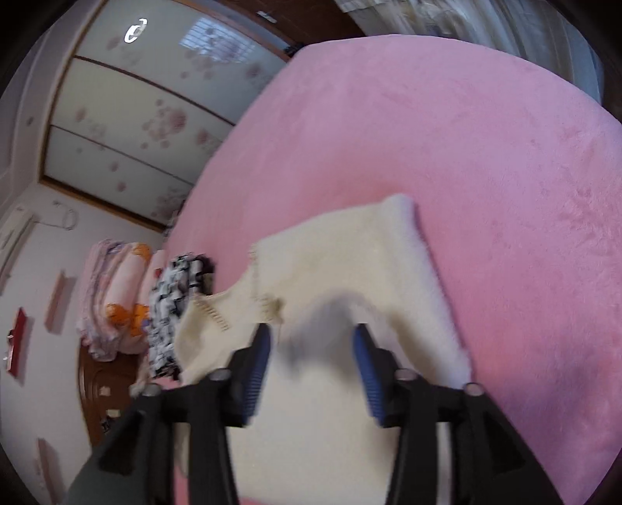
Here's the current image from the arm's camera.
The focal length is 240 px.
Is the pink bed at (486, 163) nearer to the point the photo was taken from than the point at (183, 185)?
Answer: Yes
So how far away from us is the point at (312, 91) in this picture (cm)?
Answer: Maybe 47.5 centimeters.
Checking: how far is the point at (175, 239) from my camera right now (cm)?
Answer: Its depth is about 123.6 centimeters.
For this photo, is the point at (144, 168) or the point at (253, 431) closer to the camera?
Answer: The point at (253, 431) is nearer.
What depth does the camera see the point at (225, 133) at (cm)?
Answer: About 163.5 centimeters from the camera.
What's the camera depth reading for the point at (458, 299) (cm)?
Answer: That's 15.2 centimeters.
